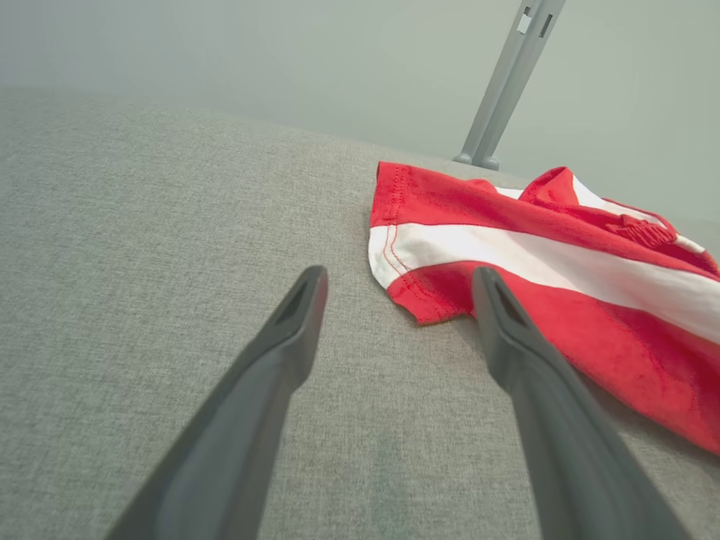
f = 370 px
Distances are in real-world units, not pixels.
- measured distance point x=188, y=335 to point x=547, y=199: 23.6 centimeters.
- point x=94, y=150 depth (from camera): 24.2 centimeters.
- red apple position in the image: No red apple in view.
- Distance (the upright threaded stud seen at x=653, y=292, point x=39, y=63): Not visible.
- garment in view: 1.
